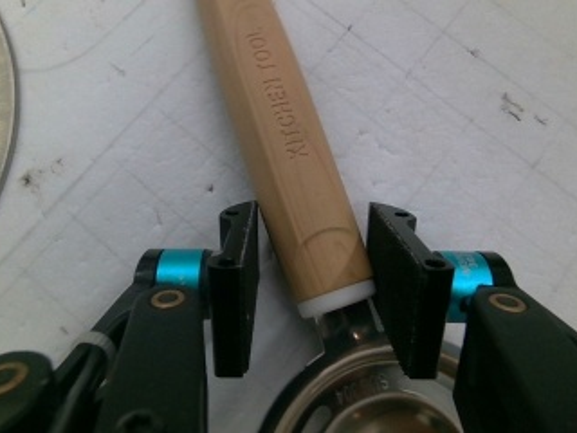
Measured from the camera, the spot at [561, 210] sits behind the spot at [381, 338] by 33 mm.
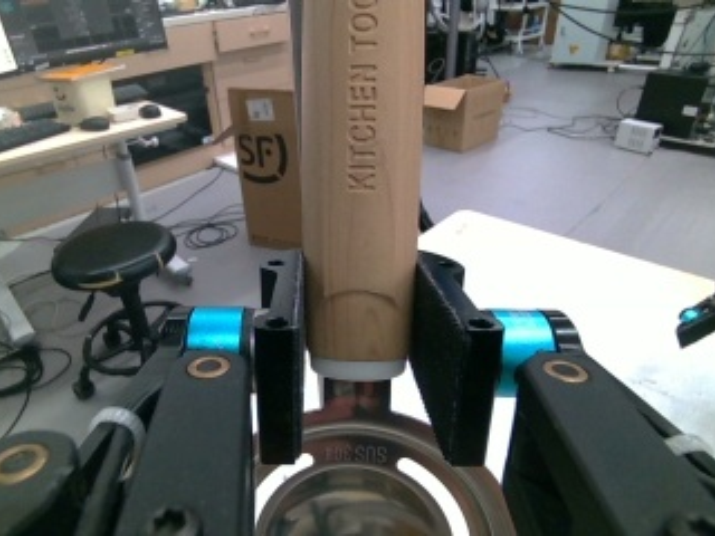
Measured from the camera, the spot at [660, 217] sits behind the spot at [21, 139] by 1000 mm.
